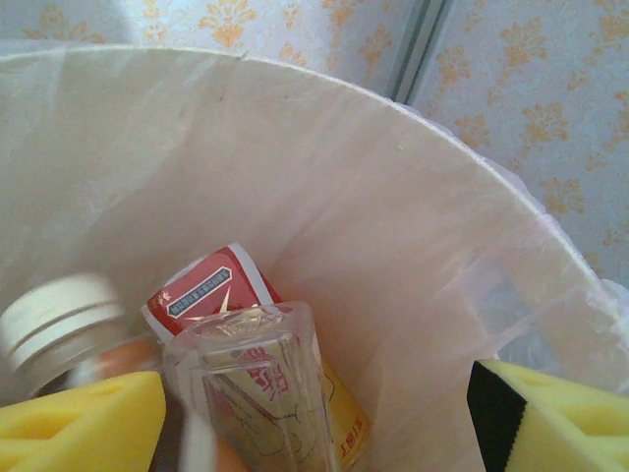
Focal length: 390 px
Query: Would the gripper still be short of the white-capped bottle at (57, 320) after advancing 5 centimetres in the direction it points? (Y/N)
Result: N
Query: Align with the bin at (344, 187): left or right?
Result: right
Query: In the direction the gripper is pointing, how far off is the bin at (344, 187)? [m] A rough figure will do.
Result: around 0.12 metres
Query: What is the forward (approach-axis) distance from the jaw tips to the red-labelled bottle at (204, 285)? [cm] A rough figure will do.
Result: around 10 centimetres
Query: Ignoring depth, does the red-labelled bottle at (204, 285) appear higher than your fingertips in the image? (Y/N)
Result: Y
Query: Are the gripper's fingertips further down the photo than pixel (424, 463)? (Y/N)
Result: N
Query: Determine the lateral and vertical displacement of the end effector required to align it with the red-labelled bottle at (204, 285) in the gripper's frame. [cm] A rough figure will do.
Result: left by 6 centimetres, down by 4 centimetres
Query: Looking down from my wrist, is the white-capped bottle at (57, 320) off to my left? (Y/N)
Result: Y
